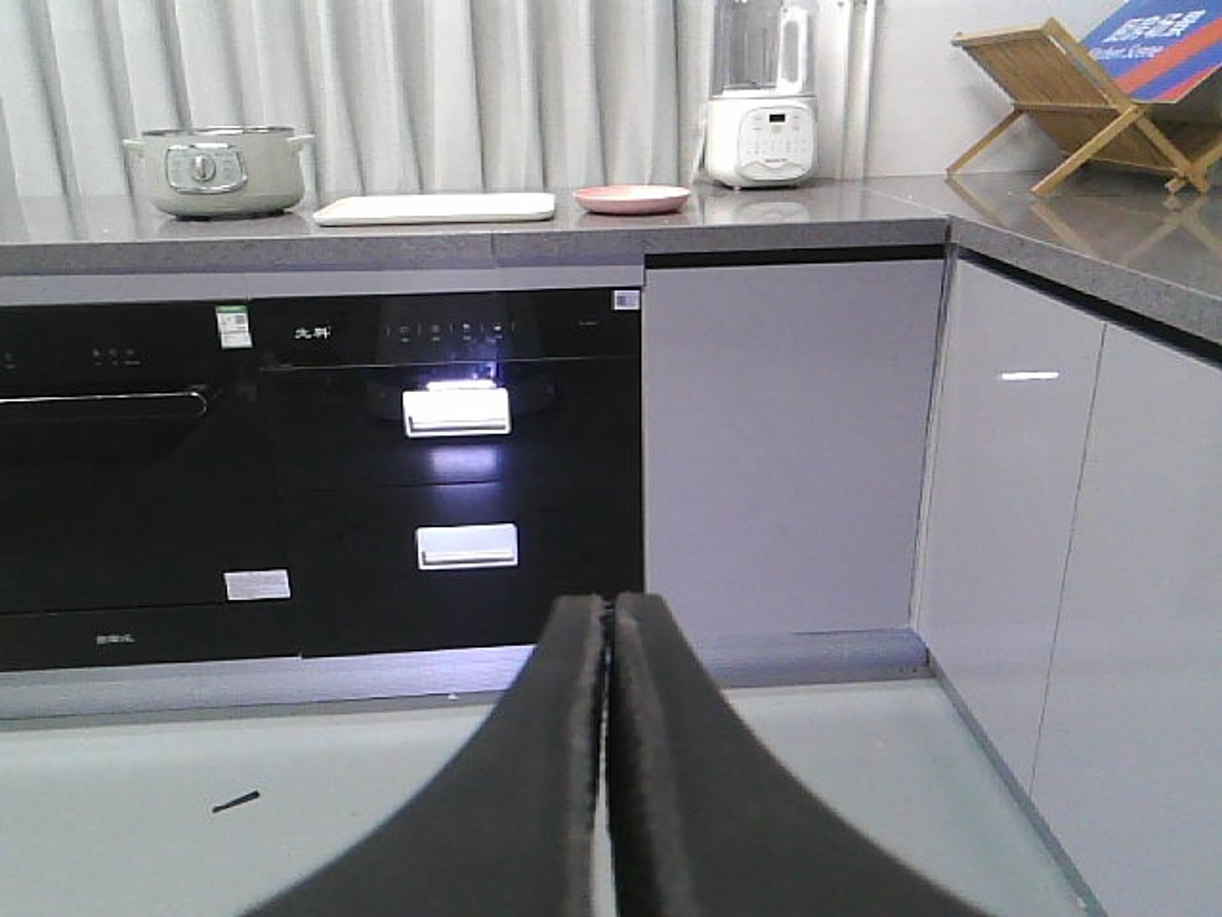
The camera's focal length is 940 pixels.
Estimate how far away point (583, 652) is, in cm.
9.9
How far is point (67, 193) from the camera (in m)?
1.947
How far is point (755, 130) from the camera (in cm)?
176.0
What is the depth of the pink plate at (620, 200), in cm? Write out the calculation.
Real size ≈ 17.6 cm
Opposite edges: (577, 200), (686, 200)
Apparent size = 686 - 577 = 109 px
Depth = focal length * real size / apparent size = 940 * 17.6 / 109 = 151.8 cm
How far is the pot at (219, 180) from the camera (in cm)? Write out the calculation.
Real size ≈ 13.1 cm
Opposite edges: (217, 129), (221, 214)
Apparent size = sqrt((221 - 217)^2 + (214 - 129)^2) = 85 px
Depth = focal length * real size / apparent size = 940 * 13.1 / 85 = 144.9 cm
